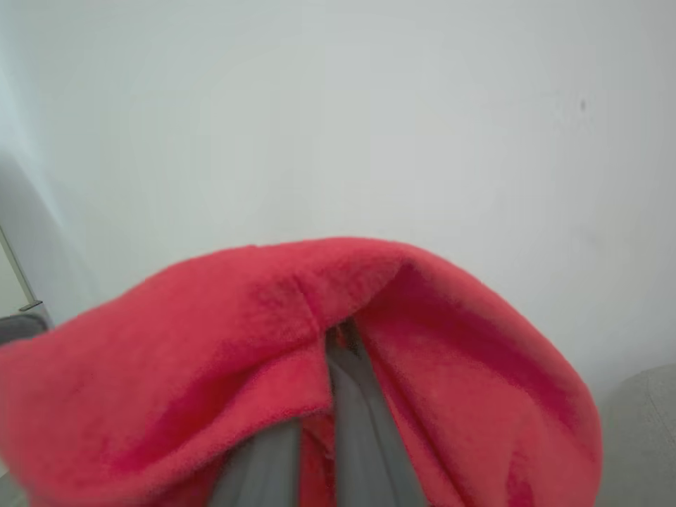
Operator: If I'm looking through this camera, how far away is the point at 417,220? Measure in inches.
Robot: around 20.3 inches
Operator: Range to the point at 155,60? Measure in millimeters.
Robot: around 580 millimeters
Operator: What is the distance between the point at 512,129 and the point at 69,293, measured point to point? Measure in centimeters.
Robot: around 108.0 centimeters
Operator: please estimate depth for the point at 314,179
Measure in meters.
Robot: around 0.552 meters
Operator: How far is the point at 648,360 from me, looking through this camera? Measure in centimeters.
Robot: around 46.7 centimeters
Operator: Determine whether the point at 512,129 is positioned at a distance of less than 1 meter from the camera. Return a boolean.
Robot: true
